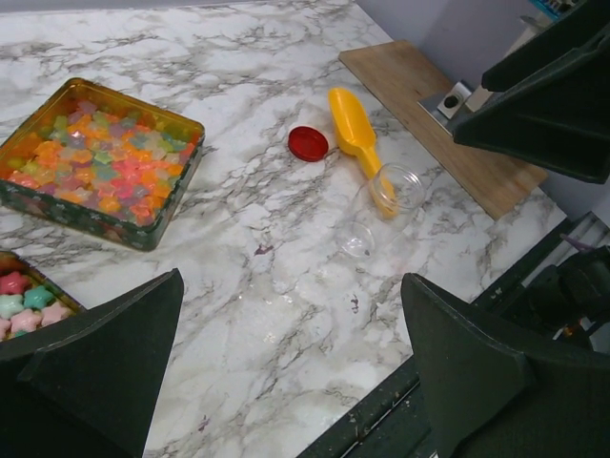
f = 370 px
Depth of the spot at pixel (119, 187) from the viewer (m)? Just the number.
0.435
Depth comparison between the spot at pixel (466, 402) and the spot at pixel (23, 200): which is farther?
spot at pixel (23, 200)
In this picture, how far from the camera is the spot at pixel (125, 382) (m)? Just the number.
0.102
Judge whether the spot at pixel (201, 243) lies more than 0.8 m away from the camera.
nope
